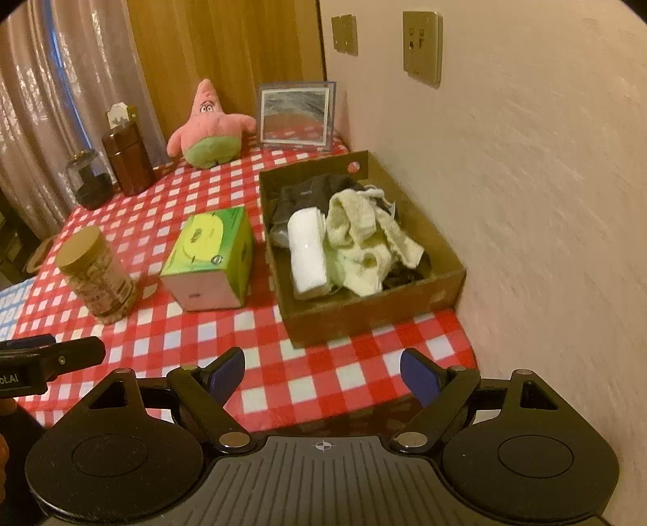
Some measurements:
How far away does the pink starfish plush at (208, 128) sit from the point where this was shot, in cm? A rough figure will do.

64 centimeters

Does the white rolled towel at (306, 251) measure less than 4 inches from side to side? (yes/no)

yes

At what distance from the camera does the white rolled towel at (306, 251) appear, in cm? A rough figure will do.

39 centimeters

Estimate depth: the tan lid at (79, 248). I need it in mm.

341 millimeters

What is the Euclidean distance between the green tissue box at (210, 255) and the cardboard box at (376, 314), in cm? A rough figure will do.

21 centimeters

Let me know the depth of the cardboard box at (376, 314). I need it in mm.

335 millimeters

